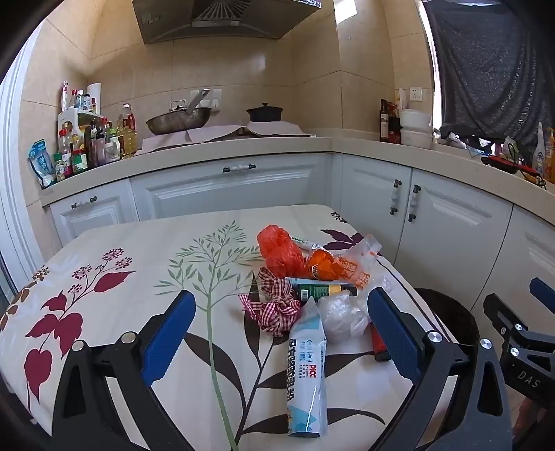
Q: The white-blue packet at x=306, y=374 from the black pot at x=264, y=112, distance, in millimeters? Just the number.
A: 1056
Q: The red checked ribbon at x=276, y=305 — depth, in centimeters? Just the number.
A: 20.5
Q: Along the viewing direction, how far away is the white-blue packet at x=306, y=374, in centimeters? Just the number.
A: 13.3
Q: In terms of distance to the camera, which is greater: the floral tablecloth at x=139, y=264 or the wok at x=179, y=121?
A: wok
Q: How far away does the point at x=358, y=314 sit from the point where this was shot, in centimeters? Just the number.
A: 17.6
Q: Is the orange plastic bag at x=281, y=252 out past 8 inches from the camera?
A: yes
